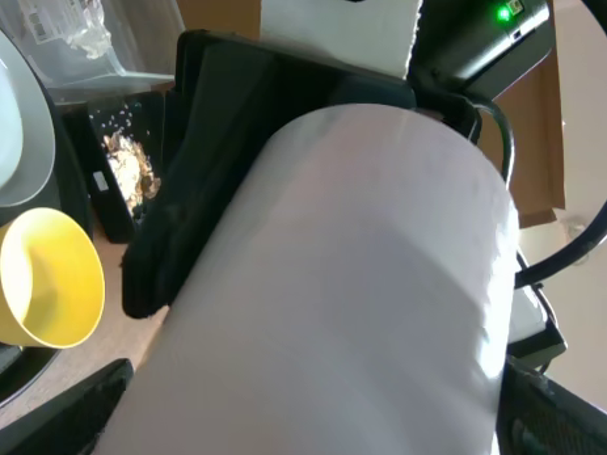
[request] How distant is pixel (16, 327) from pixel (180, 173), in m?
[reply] 0.309 m
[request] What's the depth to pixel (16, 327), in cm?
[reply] 31.8 cm
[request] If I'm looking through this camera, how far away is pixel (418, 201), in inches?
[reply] 3.2 in
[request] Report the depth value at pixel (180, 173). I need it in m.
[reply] 0.088 m
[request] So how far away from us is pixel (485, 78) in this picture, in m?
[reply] 0.201 m
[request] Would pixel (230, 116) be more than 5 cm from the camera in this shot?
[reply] yes
